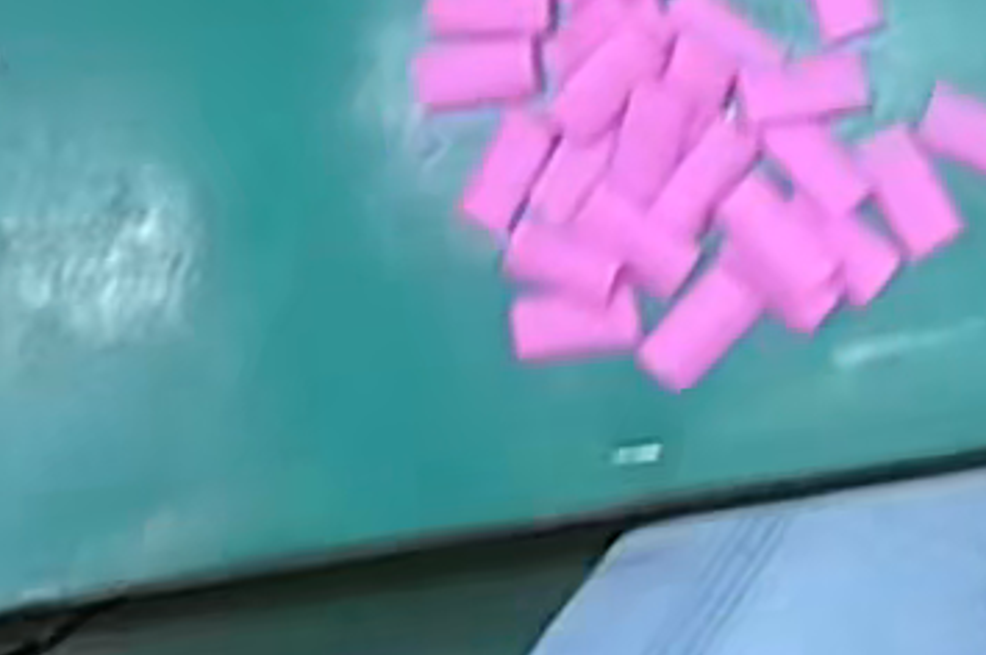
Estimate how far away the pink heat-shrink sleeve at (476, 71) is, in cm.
34.0
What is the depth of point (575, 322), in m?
0.331
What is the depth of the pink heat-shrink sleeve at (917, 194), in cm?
33.0
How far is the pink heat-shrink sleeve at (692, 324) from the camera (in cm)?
33.2
